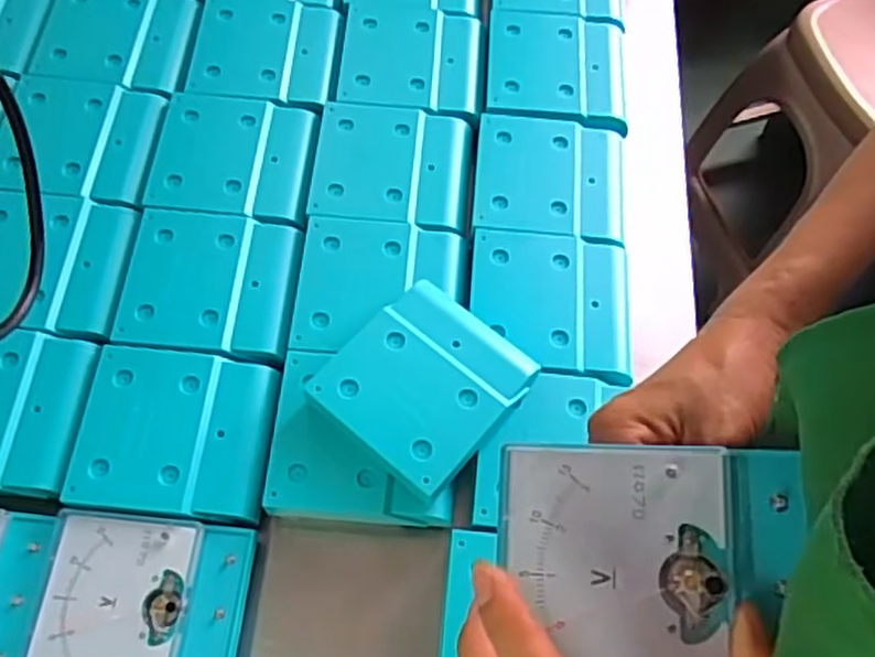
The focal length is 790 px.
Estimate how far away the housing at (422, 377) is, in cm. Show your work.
Opposite edges: (477, 317), (365, 447)
True span ≈ 10.7 cm
Span in pixels = √((477 - 365)² + (447 - 317)²) = 172 px
Depth = focal length · true span / span in pixels = 790 · 10.7 / 172 = 49.1 cm
